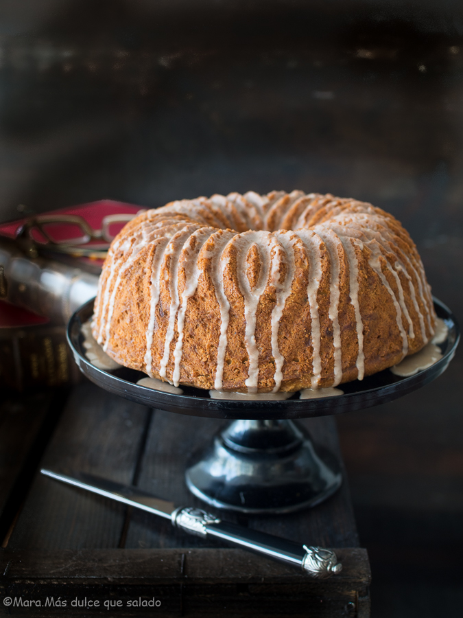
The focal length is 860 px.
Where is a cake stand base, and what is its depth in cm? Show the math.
Location: (263, 468)
Endpoints: (186, 470), (340, 470)
Size in pixels = 340 - 186 = 154 px
Real size: about 11.8 cm
Depth = focal length * real size / size in pixels = 860 * 11.8 / 154 = 65.9 cm
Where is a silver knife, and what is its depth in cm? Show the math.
Location: (209, 524)
Endpoints: (42, 468), (339, 569)
Size in pixels = sqrt((339 - 42)^2 + (569 - 468)^2) = 314 px
Real size: about 21.6 cm
Depth = focal length * real size / size in pixels = 860 * 21.6 / 314 = 59.2 cm
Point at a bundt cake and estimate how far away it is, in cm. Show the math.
Location: (262, 292)
Endpoints: (97, 295), (429, 290)
Size in pixels = sqrt((429 - 97)^2 + (295 - 290)^2) = 332 px
Real size: about 22.1 cm
Depth = focal length * real size / size in pixels = 860 * 22.1 / 332 = 57.2 cm
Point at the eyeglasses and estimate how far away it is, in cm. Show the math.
Location: (73, 233)
Endpoints: (18, 233), (136, 215)
Size in pixels = sqrt((136 - 18)^2 + (233 - 215)^2) = 119 px
Real size: about 11.8 cm
Depth = focal length * real size / size in pixels = 860 * 11.8 / 119 = 85.3 cm
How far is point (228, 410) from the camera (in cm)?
54.6
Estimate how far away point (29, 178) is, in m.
0.95
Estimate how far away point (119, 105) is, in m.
0.95
